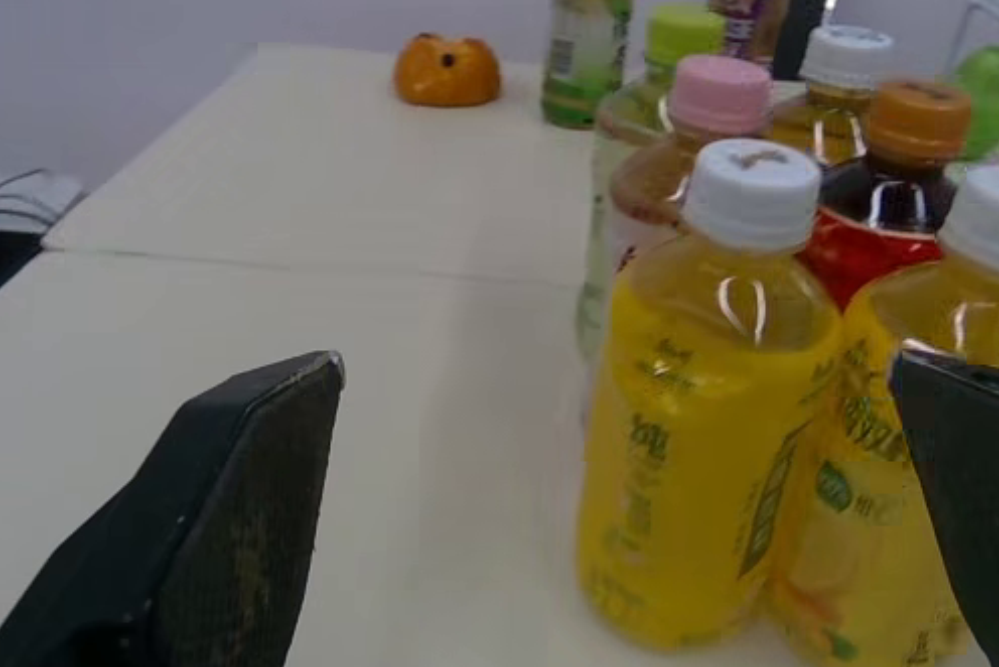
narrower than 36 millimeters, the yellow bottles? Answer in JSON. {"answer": false}
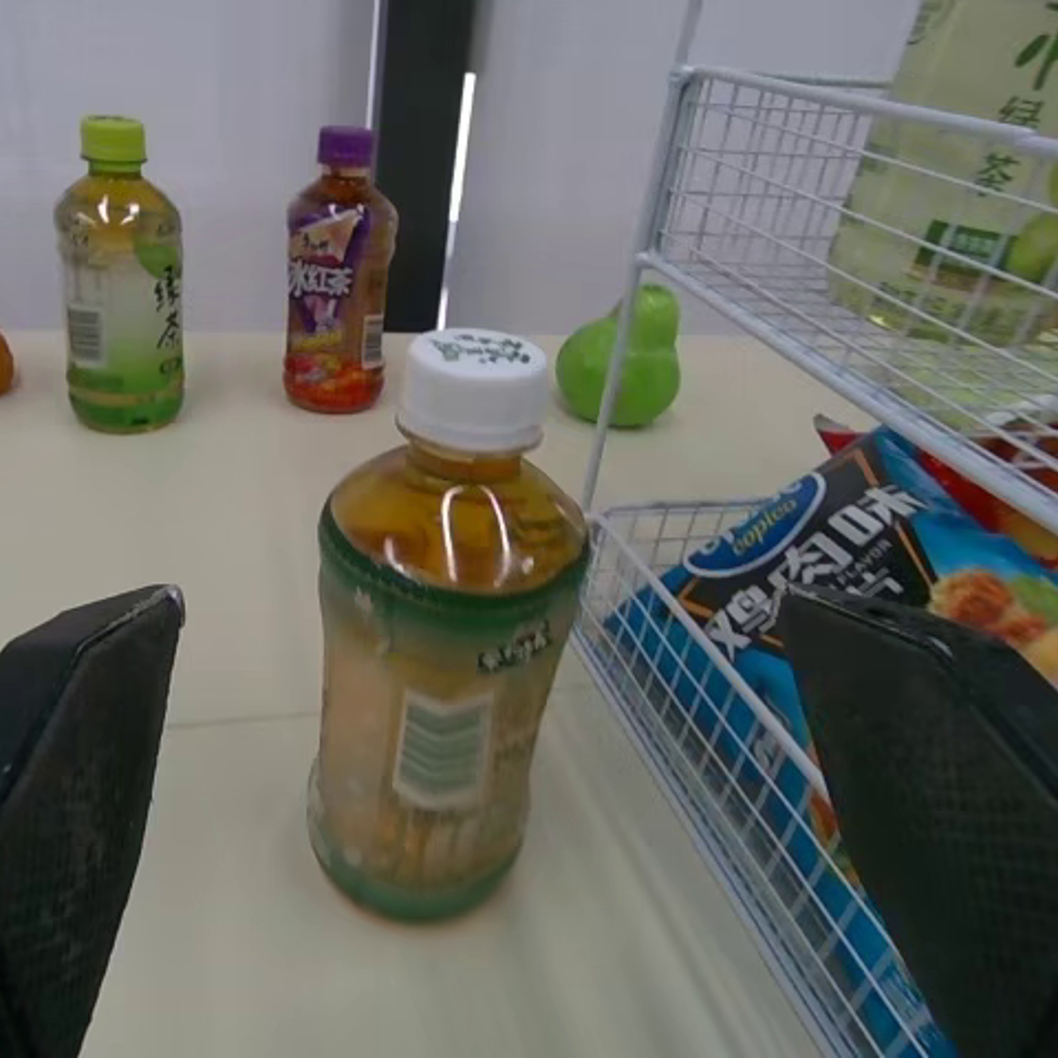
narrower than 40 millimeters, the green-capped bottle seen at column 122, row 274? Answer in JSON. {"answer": false}
